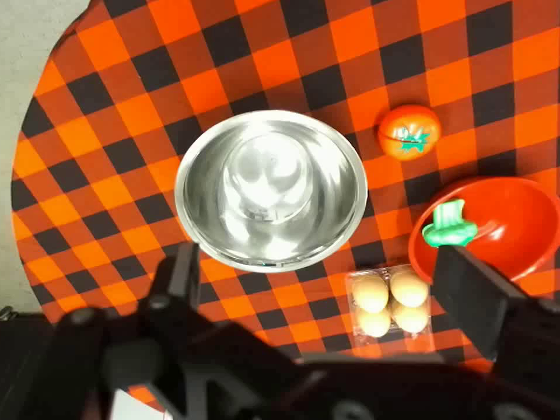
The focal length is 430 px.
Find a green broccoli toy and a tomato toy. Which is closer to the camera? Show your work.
Green broccoli toy: at (450, 225), depth ≈ 52.5 cm
Tomato toy: at (409, 132), depth ≈ 44.8 cm
Compare the depths: 44.8 < 52.5
Closer to the camera: tomato toy
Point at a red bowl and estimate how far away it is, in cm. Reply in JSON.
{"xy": [525, 221], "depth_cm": 51.1}
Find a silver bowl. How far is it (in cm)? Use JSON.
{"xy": [269, 174], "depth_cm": 51.3}
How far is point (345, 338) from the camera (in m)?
0.67
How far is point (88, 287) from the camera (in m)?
0.66
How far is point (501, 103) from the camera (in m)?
0.45
